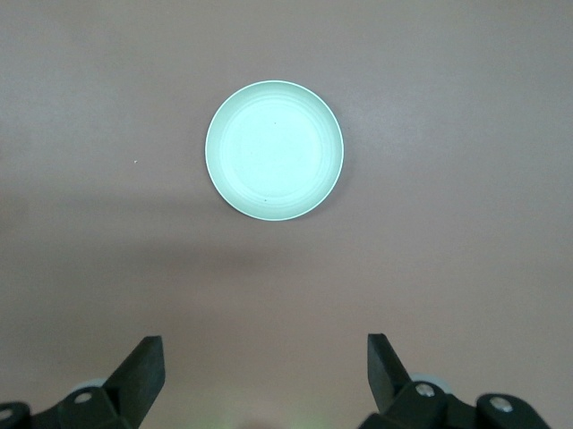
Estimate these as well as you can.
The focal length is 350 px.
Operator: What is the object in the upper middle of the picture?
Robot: A pale mint-green plate
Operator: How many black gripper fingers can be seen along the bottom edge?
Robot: Two
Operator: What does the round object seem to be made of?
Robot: It looks like it's made of smooth plastic.
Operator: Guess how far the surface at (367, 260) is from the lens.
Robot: 60.6 cm.
